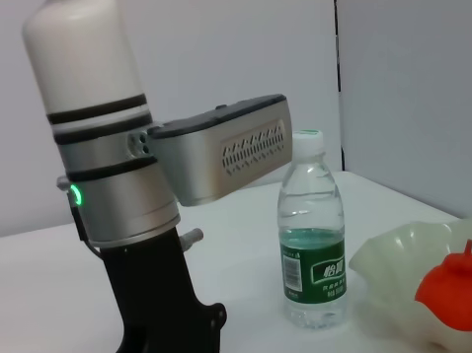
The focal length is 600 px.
What's the overall length of the bottle at (x=313, y=233)? In centimetres, please. Number only.
17.8
Does the bottle at (x=313, y=233) fit in 3 centimeters of space side to side? (Y/N)
N
How far away from the viewer does the bottle at (x=313, y=233) sit? In centimetres, please. Number only.
51.6
